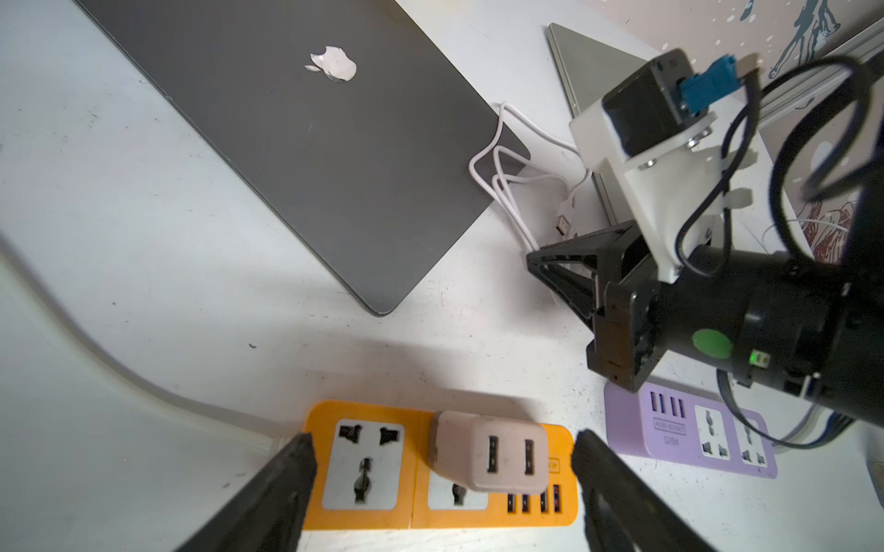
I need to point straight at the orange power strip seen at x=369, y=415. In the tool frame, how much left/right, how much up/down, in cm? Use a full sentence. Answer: The alignment correction needed for the orange power strip seen at x=369, y=415 in the tool frame is 3.5 centimeters to the left and 4.0 centimeters down.
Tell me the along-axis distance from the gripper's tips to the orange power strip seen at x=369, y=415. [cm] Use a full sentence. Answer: The fingertips would draw level with the orange power strip seen at x=369, y=415 after a forward move of 4.3 centimeters.
